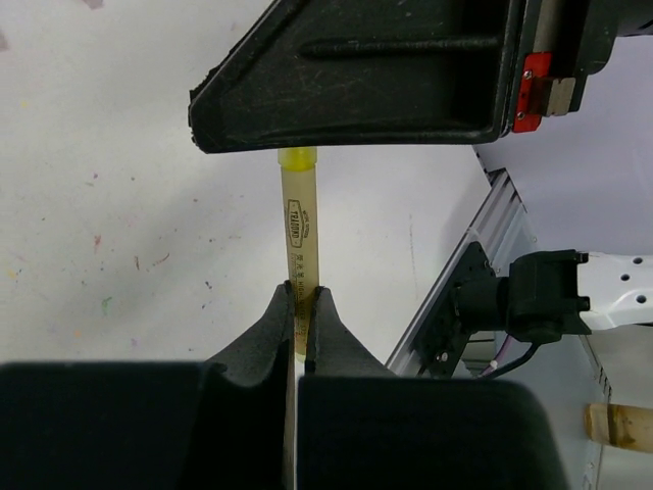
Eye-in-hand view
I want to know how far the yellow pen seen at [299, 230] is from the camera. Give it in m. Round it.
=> 0.13 m
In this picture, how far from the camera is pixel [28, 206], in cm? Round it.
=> 23 cm
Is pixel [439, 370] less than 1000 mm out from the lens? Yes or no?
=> yes
